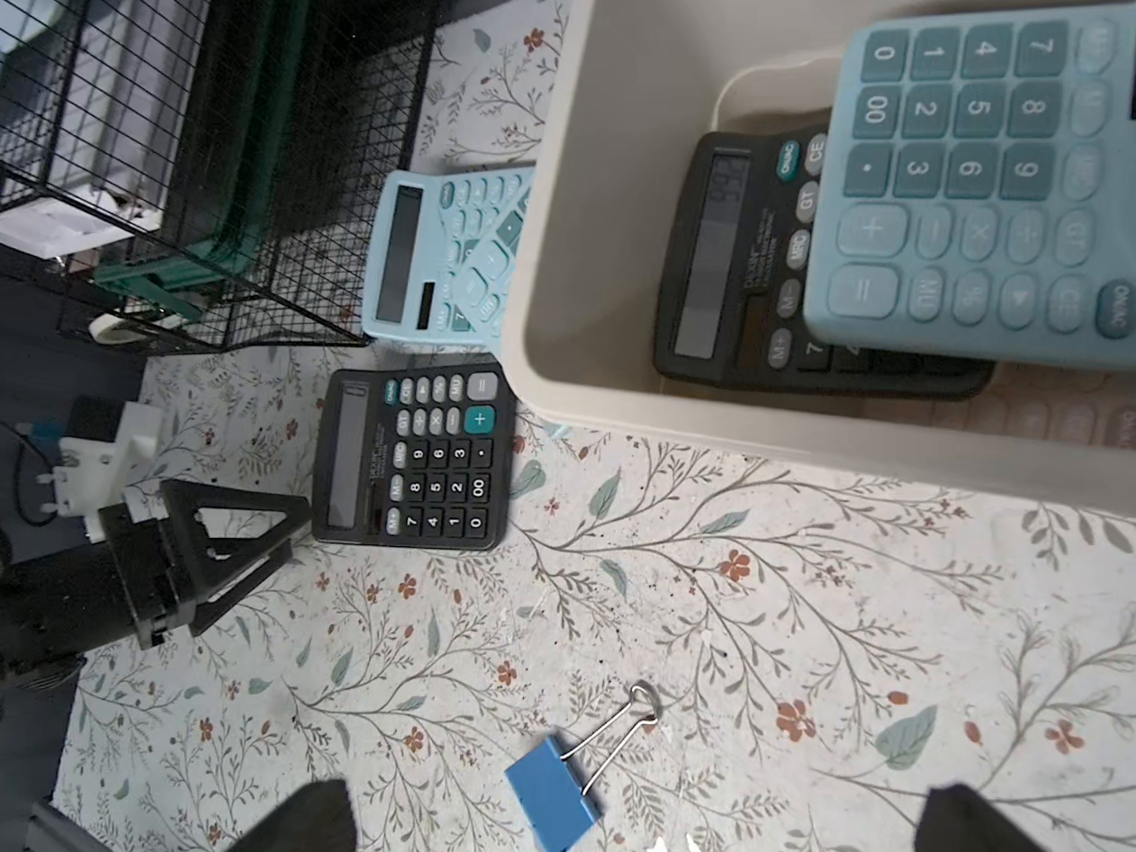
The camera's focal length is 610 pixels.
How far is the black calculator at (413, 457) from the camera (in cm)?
40.9
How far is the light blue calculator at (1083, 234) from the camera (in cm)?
19.9
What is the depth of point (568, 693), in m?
0.365
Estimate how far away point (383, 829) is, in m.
0.415
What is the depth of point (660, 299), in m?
0.297
